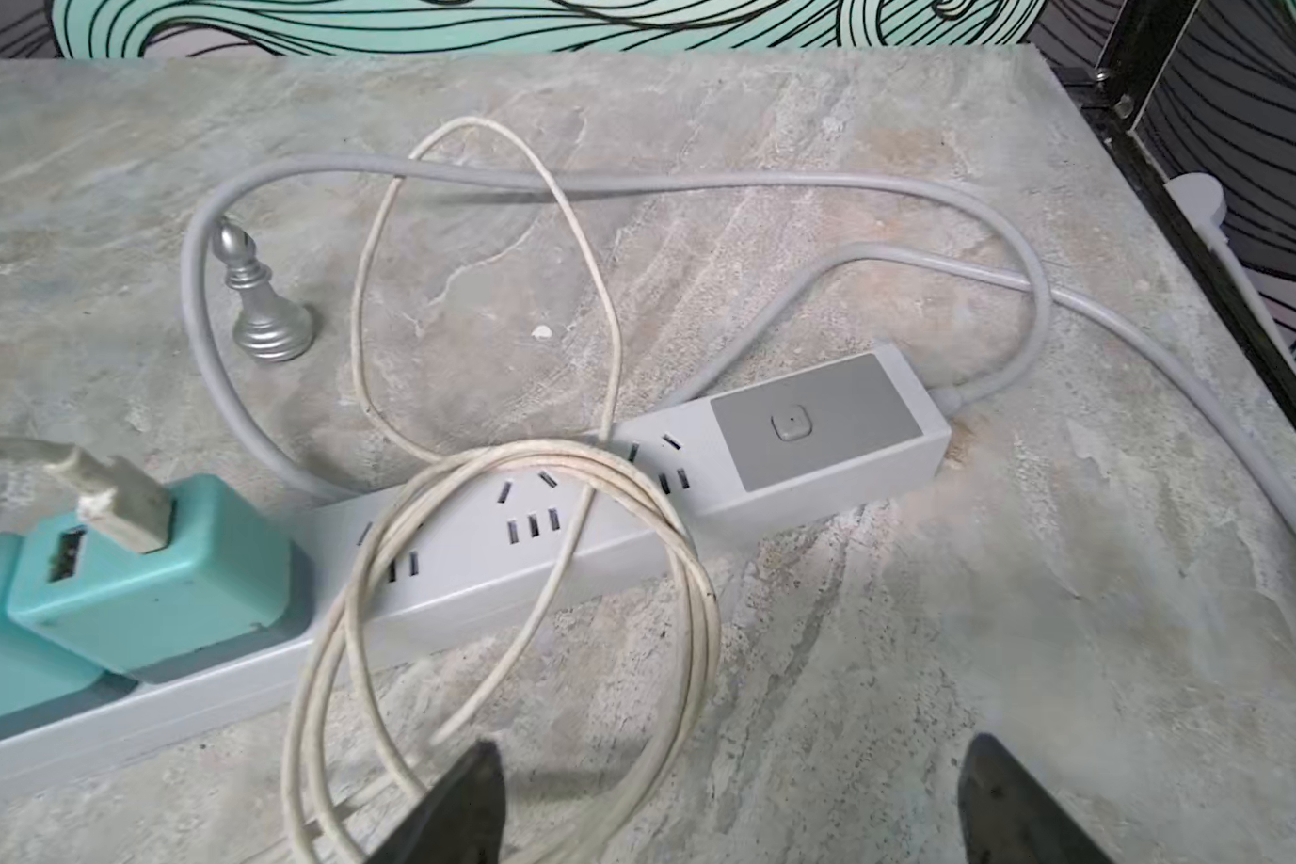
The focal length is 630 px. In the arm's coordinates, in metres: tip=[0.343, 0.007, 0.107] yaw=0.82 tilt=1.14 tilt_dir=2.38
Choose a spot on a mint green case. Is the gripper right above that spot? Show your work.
Mint green case: pixel (133, 607)
Spot straight below the gripper: (706, 859)
Offset right in the picture ~ -0.135 m
Offset up in the picture ~ 0.036 m
Picture right, in the arm's axes = (cos(yaw), sin(yaw)) = (cos(0.82), sin(0.82)) = (0.682, 0.731)
Picture up, in the arm's axes = (-sin(yaw), cos(yaw)) = (-0.731, 0.682)
Move = offset right * picture right + offset up * picture up = -0.135 * (0.682, 0.731) + 0.036 * (-0.731, 0.682) = (-0.118, -0.074) m
New position = tip + move = (0.343, 0.007) + (-0.118, -0.074) = (0.225, -0.067) m
Length of the move = sqrt((-0.118)**2 + (-0.074)**2) = 0.139 m
Lined up (within 0.02 m)? 0.139 >= 0.02, so no
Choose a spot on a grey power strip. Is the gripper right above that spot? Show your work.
Grey power strip: pixel (773, 454)
Spot straight below the gripper: (706, 859)
Offset right in the picture ~ 0.020 m
Offset up in the picture ~ 0.106 m
Picture right, in the arm's axes = (cos(yaw), sin(yaw)) = (cos(0.82), sin(0.82)) = (0.682, 0.731)
Picture up, in the arm's axes = (-sin(yaw), cos(yaw)) = (-0.731, 0.682)
Move = offset right * picture right + offset up * picture up = 0.020 * (0.682, 0.731) + 0.106 * (-0.731, 0.682) = (-0.064, 0.087) m
New position = tip + move = (0.343, 0.007) + (-0.064, 0.087) = (0.279, 0.094) m
Length of the move = sqrt((-0.064)**2 + 0.087**2) = 0.108 m
Lined up (within 0.02 m)? 0.108 >= 0.02, so no
